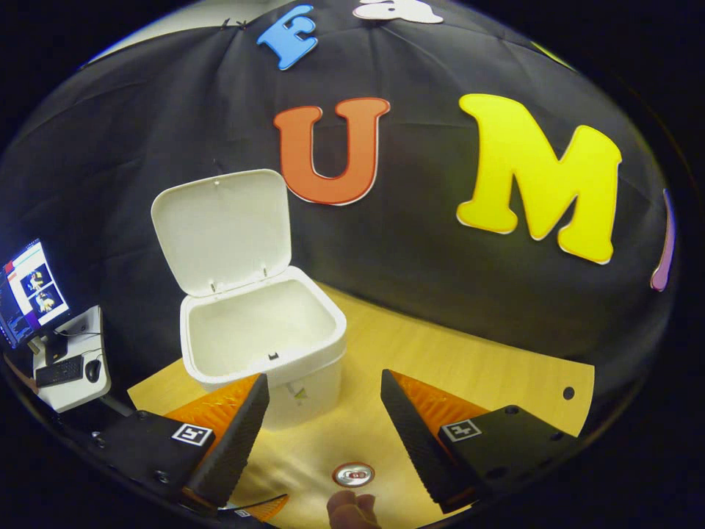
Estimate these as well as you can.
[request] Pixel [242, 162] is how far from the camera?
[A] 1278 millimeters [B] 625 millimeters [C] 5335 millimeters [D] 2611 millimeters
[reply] [B] 625 millimeters
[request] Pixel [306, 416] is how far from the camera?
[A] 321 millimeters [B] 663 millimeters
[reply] [A] 321 millimeters
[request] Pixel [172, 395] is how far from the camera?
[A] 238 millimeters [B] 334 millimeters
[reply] [B] 334 millimeters
